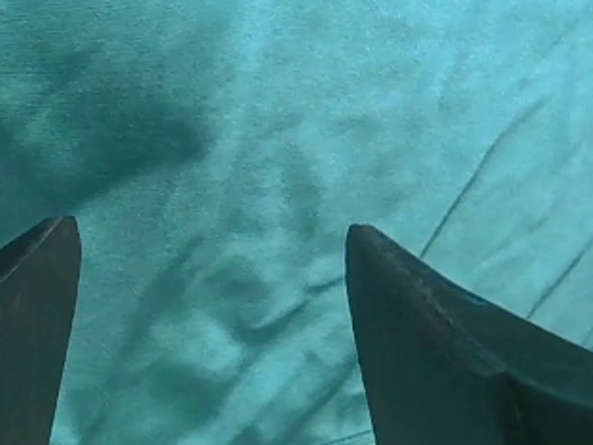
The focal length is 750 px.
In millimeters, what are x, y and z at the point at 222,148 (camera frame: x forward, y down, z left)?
(178, -18, 18)

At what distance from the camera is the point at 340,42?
185 mm

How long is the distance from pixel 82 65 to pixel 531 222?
19.1 cm

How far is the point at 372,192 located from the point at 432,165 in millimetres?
24

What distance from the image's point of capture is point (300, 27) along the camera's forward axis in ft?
0.574

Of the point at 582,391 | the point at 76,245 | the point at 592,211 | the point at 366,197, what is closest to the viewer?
the point at 582,391

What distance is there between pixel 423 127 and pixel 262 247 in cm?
6.0

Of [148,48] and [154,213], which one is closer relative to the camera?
[148,48]

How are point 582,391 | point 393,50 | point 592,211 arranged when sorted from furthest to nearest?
1. point 592,211
2. point 393,50
3. point 582,391

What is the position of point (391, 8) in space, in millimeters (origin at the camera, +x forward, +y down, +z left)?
(190, -55, -24)

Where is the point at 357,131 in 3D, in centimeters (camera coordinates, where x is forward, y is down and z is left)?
(20.4, -2.5, -1.6)

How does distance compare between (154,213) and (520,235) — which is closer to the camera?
(154,213)

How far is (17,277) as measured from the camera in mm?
107

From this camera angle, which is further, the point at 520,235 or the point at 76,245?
the point at 520,235

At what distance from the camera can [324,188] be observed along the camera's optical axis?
0.207 meters

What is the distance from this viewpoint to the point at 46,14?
136 mm

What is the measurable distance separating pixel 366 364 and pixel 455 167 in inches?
4.66

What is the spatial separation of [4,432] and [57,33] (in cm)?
7.6

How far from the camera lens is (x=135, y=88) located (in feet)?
0.511

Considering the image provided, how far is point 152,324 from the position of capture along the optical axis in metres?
0.192

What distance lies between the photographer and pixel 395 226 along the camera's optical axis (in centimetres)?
23.4

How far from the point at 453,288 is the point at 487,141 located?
0.141m

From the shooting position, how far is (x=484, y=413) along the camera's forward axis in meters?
0.078
